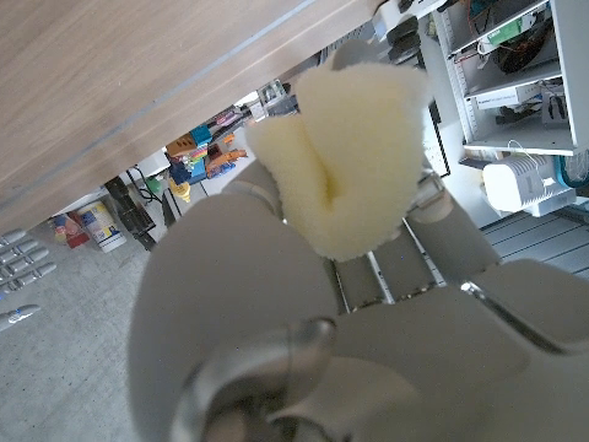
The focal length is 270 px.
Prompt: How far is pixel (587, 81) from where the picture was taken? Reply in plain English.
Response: Maybe 119.4cm.

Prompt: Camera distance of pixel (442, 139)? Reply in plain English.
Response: Depth: 229.1cm.

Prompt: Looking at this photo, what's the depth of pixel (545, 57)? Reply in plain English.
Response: About 167.9cm from the camera.

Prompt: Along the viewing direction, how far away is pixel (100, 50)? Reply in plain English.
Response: It's 25.6cm away.

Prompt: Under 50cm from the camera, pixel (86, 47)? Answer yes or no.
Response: yes

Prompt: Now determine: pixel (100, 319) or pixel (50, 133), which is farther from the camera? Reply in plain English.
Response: Pixel (100, 319) is more distant.

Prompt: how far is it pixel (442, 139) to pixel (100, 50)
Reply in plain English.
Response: Approximately 252.8cm.

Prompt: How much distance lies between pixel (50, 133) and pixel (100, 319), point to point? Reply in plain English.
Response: Approximately 109.4cm.

